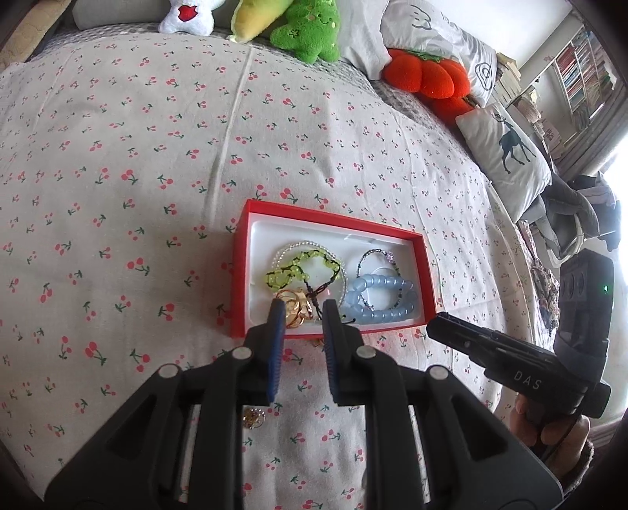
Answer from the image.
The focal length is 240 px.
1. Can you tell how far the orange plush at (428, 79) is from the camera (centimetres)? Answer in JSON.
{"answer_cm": 51.9}
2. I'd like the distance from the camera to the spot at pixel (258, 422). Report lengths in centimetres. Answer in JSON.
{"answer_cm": 14.6}
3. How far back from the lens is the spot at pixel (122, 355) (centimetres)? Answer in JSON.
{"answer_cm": 11.9}
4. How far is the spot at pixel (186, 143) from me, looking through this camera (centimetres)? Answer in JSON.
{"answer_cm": 21.1}
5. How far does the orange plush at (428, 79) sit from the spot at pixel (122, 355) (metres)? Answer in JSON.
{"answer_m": 0.859}
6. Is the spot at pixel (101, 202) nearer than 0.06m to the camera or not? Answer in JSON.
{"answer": false}
